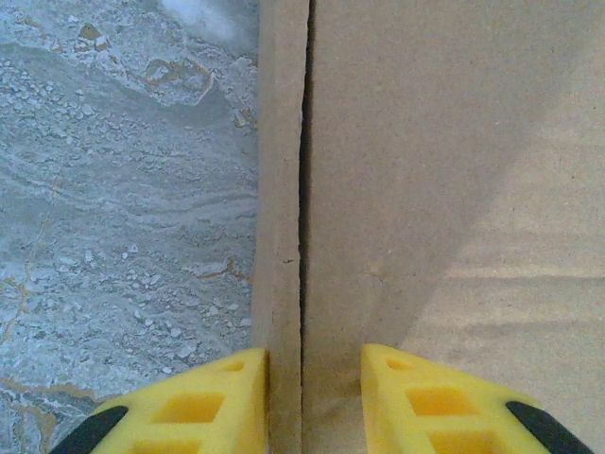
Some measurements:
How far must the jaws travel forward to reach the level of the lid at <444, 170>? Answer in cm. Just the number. 6.6
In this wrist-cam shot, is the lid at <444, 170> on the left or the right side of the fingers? right
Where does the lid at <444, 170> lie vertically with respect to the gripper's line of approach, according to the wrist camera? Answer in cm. 3.1 up
